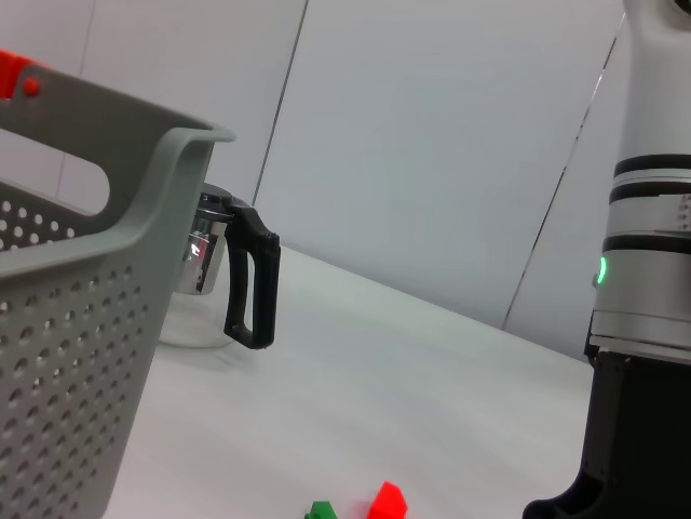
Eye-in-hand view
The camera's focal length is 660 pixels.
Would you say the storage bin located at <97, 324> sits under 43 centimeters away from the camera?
Yes
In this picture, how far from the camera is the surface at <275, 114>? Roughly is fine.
90 centimeters
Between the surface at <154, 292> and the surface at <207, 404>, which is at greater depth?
The surface at <207, 404>
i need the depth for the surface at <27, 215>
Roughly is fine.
34 centimeters
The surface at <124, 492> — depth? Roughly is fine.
34 centimeters
